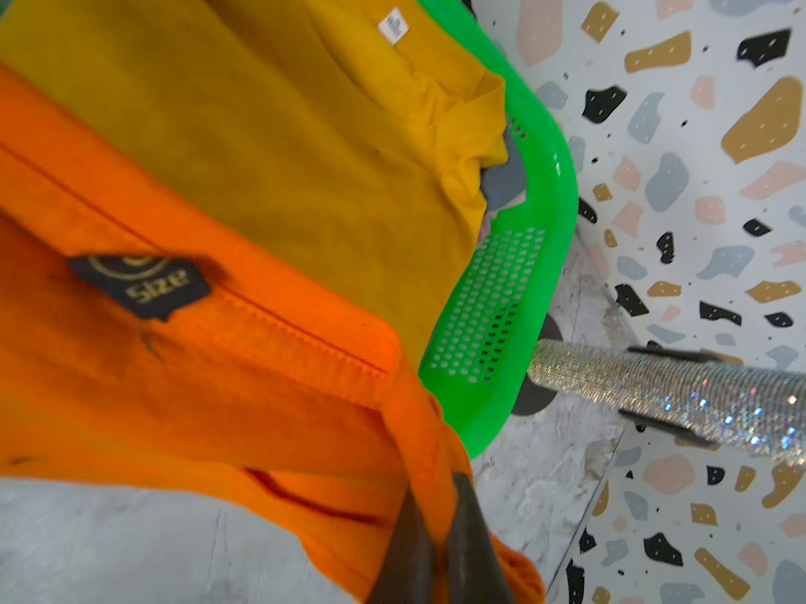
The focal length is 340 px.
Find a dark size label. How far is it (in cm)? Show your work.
Pixel: (142, 284)
Edges: (138, 317), (140, 256)
Span in the image = sqrt((140 - 138)^2 + (317 - 256)^2) = 61 px
Actual span ≈ 1.2 cm
Depth = focal length * actual span / span in the image = 340 * 1.2 / 61 = 6.7 cm
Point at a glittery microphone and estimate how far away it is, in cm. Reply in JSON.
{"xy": [671, 397], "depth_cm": 18.5}
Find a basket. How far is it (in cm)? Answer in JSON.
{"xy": [487, 314], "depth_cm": 28.0}
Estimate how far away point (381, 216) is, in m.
0.225
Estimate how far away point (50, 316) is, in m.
0.070
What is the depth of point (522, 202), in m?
0.301
